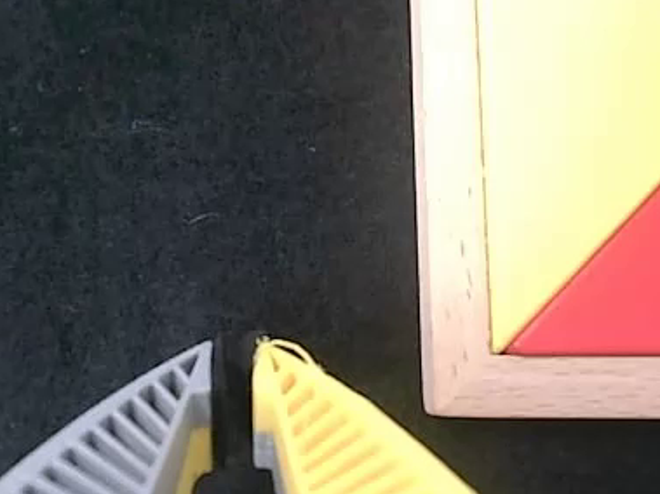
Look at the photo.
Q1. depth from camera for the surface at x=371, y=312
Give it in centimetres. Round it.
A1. 14 centimeters

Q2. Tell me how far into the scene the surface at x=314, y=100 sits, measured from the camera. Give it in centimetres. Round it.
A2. 14 centimeters

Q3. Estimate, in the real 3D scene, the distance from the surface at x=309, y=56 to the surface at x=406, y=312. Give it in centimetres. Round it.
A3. 5 centimeters

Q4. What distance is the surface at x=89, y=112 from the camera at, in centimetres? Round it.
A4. 14 centimeters

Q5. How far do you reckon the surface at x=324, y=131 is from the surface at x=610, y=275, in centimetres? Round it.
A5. 5 centimeters

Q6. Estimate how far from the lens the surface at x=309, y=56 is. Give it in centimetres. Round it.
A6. 14 centimeters

